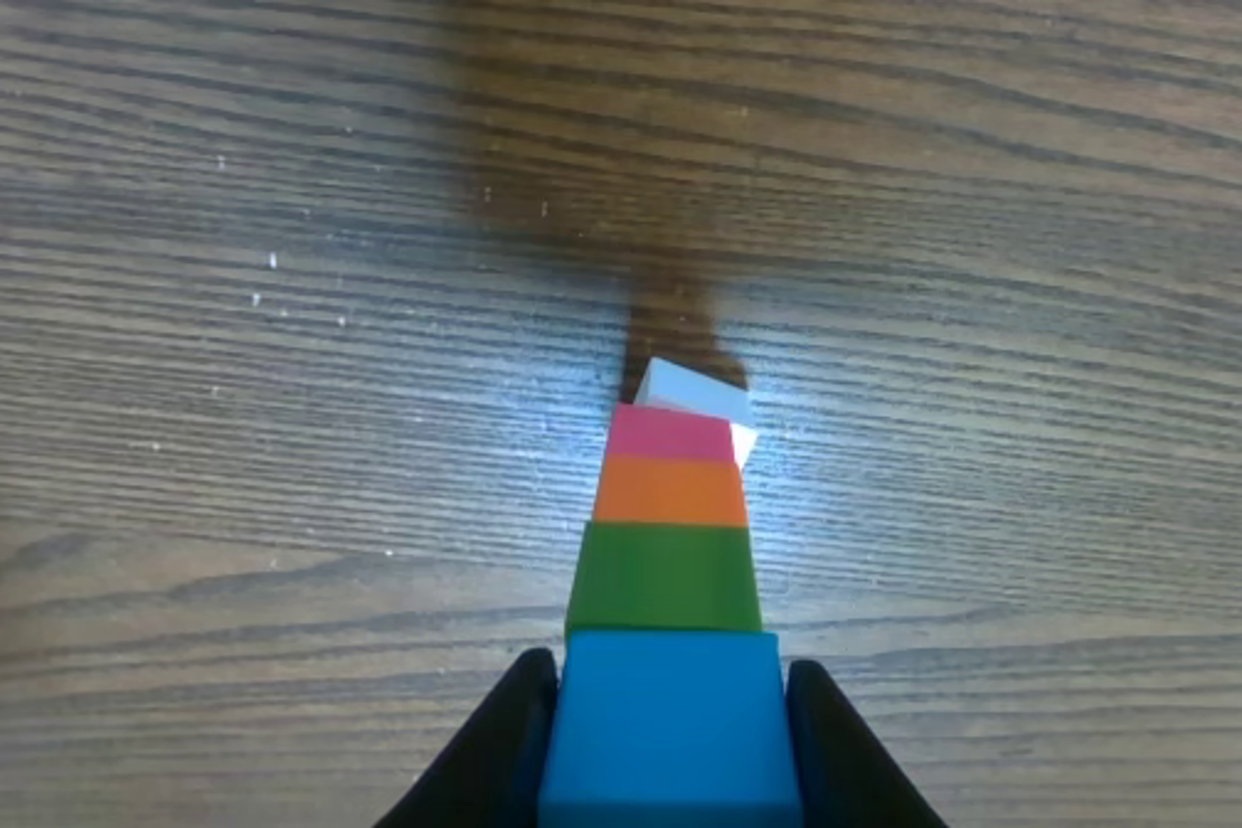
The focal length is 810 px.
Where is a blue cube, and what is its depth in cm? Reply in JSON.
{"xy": [666, 792], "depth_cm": 7.3}
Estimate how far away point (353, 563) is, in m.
0.223
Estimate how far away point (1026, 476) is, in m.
0.210
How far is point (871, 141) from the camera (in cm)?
17.8
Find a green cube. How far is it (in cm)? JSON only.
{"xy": [661, 575], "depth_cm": 11.2}
